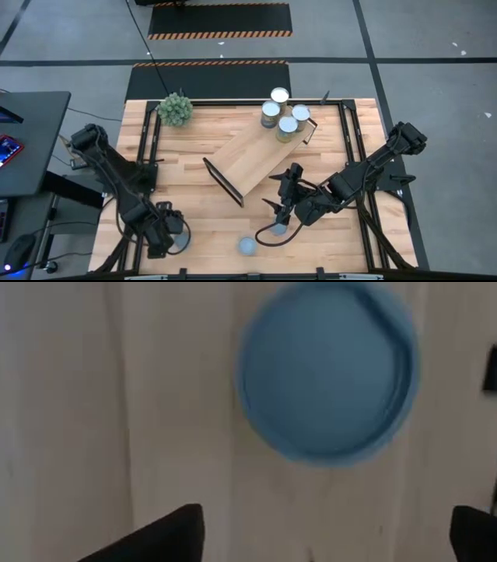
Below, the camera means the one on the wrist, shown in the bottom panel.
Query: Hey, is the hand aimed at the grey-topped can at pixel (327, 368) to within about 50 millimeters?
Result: Yes
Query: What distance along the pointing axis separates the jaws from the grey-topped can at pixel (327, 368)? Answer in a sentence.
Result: The fingertips would come level with the grey-topped can at pixel (327, 368) after a forward move of 31 millimeters.
